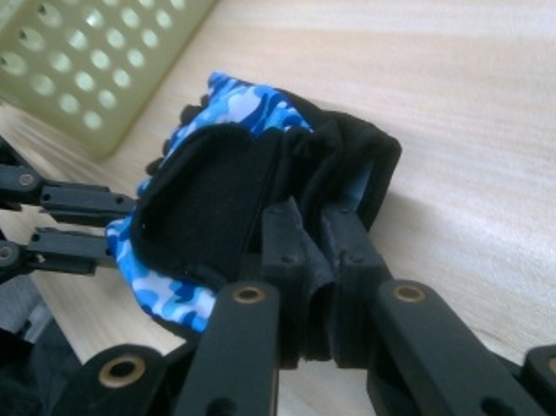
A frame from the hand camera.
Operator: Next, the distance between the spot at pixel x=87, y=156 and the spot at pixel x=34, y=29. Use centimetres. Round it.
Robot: About 9 centimetres.
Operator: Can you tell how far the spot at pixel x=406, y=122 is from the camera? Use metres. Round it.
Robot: Roughly 0.14 metres from the viewpoint.
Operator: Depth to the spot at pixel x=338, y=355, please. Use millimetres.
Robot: The spot at pixel x=338, y=355 sits about 76 millimetres away.
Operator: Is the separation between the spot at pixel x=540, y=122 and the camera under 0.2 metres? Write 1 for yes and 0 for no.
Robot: 1
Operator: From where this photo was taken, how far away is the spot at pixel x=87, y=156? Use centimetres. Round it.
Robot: Maybe 25 centimetres.
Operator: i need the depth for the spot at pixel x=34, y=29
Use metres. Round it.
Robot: I'd estimate 0.18 metres.
